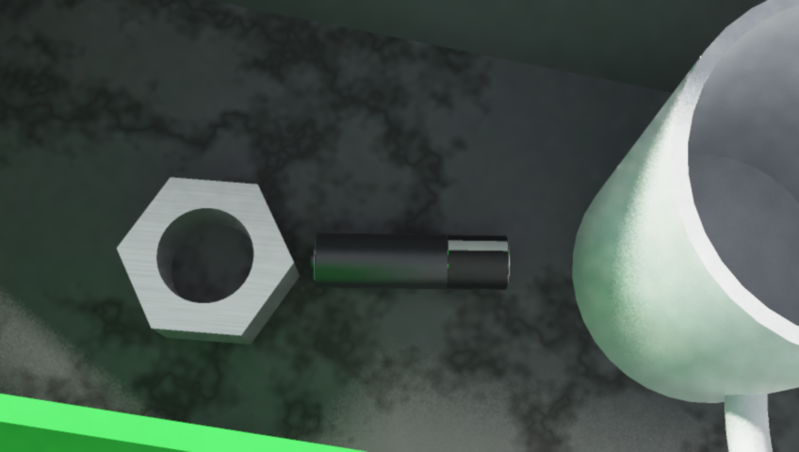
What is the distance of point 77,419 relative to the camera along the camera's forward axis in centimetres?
18.1

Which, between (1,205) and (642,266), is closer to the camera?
(642,266)

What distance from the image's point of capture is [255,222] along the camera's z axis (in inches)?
11.39

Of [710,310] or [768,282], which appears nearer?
[710,310]

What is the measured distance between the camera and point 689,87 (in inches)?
8.06

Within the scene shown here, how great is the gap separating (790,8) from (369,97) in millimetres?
135

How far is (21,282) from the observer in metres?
0.306

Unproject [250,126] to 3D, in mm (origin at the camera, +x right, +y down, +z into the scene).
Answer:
(-41, -27, 316)

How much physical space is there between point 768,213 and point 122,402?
17.8 centimetres

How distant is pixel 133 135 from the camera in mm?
315

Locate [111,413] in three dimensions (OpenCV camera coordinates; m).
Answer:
(-0.045, 0.030, 0.181)

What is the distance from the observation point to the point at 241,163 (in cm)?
31.4

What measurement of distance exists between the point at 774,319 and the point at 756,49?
0.201 ft

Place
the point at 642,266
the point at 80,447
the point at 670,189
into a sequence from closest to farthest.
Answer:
the point at 670,189 < the point at 642,266 < the point at 80,447

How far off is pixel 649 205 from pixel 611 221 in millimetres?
36

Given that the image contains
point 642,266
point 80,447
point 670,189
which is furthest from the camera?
point 80,447

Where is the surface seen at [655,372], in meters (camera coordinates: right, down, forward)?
(0.062, 0.035, 0.279)

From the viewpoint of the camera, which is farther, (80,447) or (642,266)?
(80,447)

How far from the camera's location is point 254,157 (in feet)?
1.030

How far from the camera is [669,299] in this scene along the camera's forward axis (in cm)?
22.7

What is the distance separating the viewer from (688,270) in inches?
8.16

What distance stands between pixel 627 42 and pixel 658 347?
0.268 ft
